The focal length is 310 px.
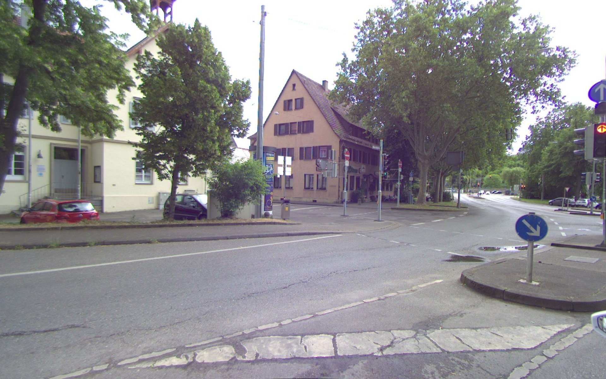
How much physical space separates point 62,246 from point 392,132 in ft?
113

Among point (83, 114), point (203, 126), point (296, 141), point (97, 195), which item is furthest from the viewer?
point (296, 141)

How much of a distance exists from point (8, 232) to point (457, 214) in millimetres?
21838

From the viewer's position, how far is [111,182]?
20.7 meters

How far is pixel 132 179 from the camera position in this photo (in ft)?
71.3

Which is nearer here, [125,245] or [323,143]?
[125,245]

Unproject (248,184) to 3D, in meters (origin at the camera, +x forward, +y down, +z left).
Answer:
(12.47, -0.28, 2.26)

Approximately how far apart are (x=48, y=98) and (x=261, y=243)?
36.4 feet

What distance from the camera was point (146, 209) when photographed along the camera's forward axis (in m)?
21.3

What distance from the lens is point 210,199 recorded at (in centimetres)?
1350

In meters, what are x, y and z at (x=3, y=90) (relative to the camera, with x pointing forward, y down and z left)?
(10.98, -3.45, 10.66)

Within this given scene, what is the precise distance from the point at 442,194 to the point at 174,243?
4830 cm

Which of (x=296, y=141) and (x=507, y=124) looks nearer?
(x=507, y=124)

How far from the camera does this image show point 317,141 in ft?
110

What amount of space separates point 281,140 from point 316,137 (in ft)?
15.4

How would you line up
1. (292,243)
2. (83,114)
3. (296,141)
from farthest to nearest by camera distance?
(296,141) > (83,114) > (292,243)

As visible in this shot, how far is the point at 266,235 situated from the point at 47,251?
5.18 m

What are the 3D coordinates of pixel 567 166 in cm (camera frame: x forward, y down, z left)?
(5684, -446, -4792)

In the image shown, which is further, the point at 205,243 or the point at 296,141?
the point at 296,141

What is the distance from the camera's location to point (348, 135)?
3434 cm

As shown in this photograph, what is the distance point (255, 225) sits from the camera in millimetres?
10714

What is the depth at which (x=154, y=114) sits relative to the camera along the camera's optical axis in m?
10.9

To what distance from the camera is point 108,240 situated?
7667mm
